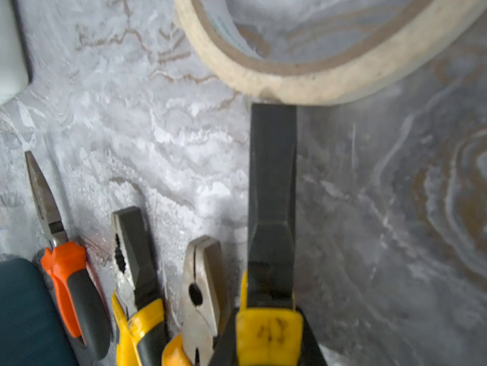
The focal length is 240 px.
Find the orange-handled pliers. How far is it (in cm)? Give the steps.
Pixel: (83, 311)
Opposite edges: (41, 263), (83, 247)
Size in pixels = sqrt((83 - 41)**2 + (263 - 247)**2) = 45 px
Physical size ~ 3.6 cm
Distance = focal length * physical size / size in pixels = 240 * 3.6 / 45 = 19.2 cm
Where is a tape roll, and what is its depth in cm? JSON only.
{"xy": [458, 1], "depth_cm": 4.7}
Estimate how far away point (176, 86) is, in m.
0.107
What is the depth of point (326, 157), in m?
0.078
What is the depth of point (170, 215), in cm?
12.6
